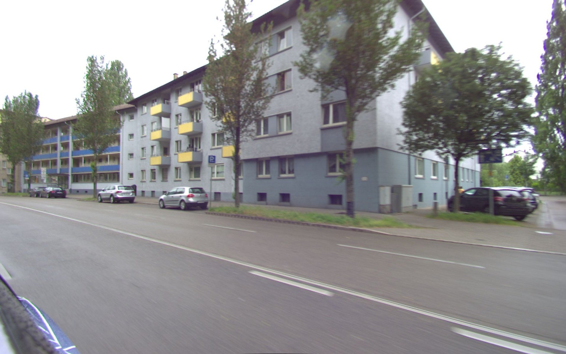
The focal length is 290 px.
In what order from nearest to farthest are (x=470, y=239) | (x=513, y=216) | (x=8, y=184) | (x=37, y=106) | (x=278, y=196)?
(x=470, y=239)
(x=513, y=216)
(x=278, y=196)
(x=37, y=106)
(x=8, y=184)

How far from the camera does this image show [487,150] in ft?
48.1

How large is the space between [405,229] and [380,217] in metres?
3.27

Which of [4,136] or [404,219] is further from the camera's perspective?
[4,136]

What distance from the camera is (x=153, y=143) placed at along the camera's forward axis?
3253 cm

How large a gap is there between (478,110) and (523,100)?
184 cm

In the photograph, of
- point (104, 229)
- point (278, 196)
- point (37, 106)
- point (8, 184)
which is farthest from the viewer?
point (8, 184)

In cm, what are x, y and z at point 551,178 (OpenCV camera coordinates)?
(4149, 43, 4468)

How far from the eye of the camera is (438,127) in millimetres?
14629

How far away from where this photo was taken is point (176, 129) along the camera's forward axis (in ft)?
102

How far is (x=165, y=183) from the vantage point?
106ft

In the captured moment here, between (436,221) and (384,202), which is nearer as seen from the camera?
(436,221)

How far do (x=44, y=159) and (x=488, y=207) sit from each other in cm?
6472

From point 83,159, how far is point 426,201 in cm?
4876

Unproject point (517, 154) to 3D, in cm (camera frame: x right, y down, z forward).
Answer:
(1002, -86, 1233)

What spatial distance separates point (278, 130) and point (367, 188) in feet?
23.8

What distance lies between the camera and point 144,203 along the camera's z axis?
29969mm

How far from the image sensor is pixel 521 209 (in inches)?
513

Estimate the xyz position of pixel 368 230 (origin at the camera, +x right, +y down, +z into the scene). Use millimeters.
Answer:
(3169, 1856, 10382)

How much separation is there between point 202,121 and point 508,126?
22962 mm

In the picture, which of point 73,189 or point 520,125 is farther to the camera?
point 73,189

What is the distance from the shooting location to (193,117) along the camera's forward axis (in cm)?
2875

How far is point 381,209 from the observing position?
1484 centimetres
